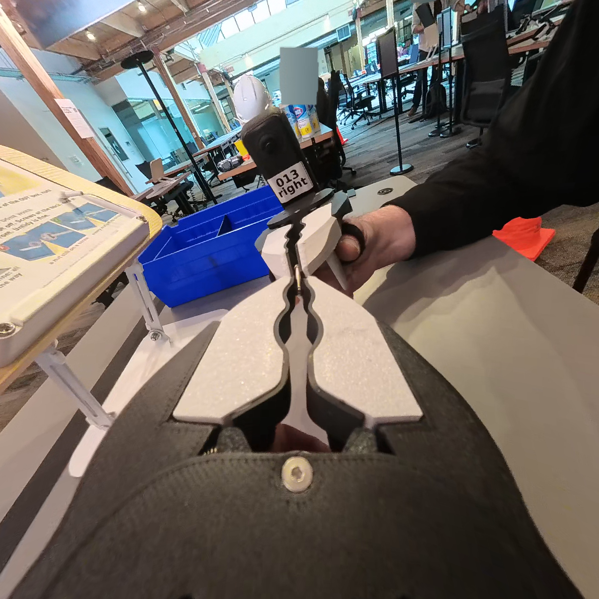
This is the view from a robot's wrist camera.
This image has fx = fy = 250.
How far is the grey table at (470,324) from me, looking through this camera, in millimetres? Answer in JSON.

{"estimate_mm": 256}

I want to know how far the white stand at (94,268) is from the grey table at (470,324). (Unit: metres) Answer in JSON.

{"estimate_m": 0.365}

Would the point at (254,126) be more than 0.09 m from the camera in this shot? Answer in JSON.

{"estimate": true}

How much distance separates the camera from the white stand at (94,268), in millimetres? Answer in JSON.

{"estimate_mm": 228}

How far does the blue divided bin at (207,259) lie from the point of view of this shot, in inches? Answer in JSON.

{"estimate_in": 16.7}

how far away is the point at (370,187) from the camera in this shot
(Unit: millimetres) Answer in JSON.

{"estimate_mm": 623}

